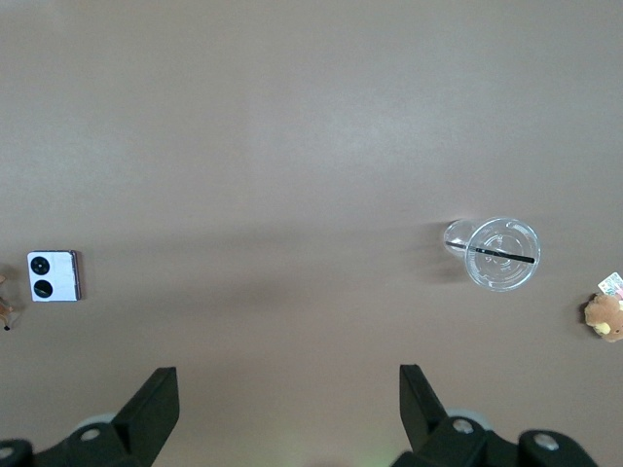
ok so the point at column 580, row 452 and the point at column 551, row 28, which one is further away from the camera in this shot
the point at column 551, row 28
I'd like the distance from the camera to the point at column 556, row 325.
approximately 64.7 cm
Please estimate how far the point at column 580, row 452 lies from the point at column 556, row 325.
approximately 66.6 cm
